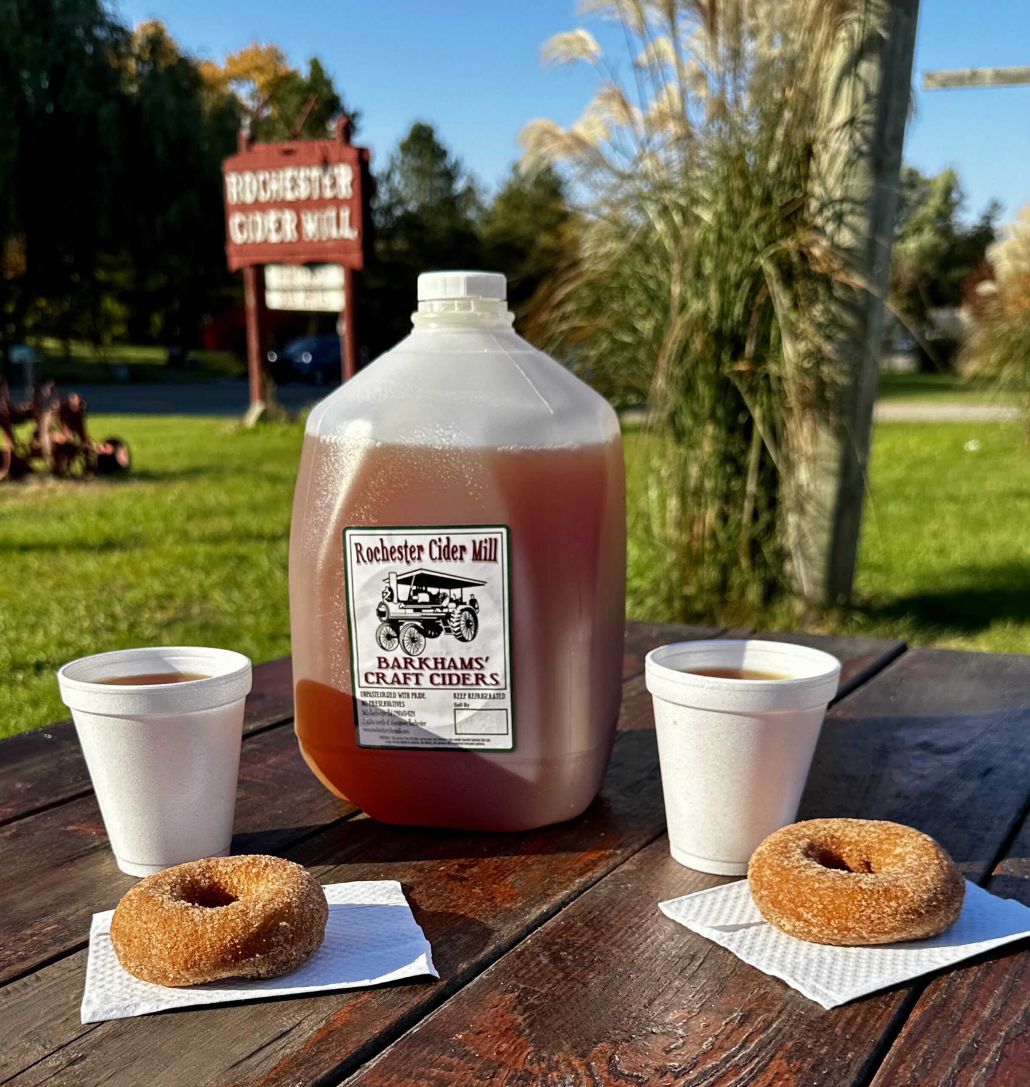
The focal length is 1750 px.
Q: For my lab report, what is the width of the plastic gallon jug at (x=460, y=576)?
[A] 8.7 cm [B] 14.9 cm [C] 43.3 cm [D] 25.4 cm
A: [B]
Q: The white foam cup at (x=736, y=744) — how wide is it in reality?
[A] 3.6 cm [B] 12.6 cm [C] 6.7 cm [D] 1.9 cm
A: [C]
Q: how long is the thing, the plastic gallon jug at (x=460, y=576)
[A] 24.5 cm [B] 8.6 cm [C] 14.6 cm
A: [A]
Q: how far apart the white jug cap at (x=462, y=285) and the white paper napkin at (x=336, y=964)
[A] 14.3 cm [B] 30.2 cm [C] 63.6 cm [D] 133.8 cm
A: [B]
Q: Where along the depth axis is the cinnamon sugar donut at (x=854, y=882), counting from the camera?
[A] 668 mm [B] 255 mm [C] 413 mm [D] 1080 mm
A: [A]
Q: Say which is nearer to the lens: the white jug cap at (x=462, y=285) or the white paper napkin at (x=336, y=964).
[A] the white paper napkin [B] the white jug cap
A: [A]
